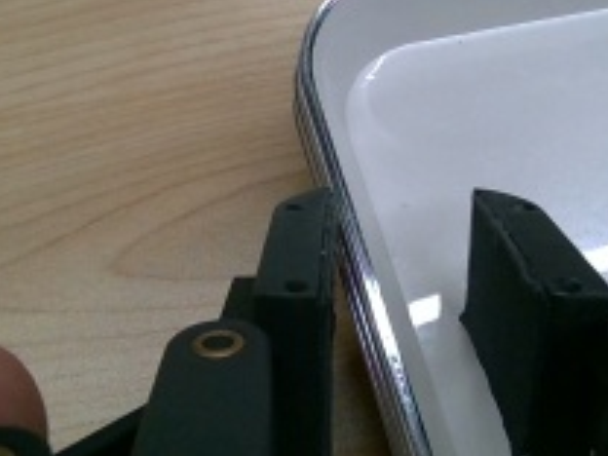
For this image, determine the depth of the point at (352, 13). I need it in cm. Return JSON.
Answer:
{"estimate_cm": 12.1}
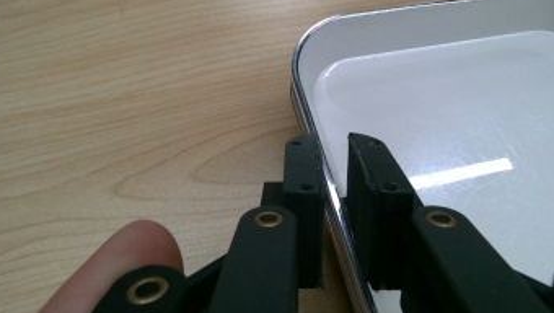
For this image, determine the depth of the point at (375, 17). I need it in cm. Return JSON.
Answer:
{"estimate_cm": 12.8}
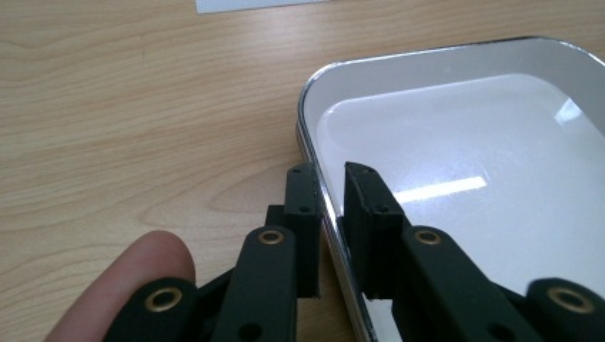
For this image, determine the depth of the point at (84, 59). I need it in cm. Return JSON.
Answer:
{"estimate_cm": 16.7}
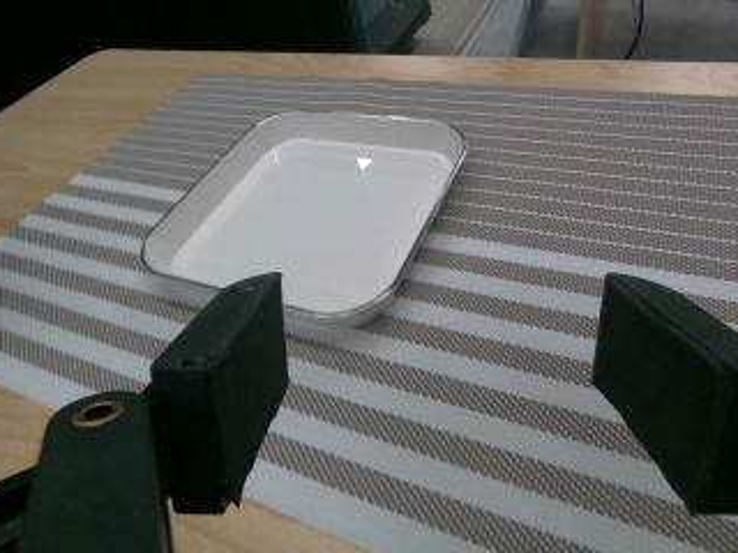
For this image, determine the depth of the point at (727, 395). I need it in cm. Return JSON.
Answer:
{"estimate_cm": 6.3}
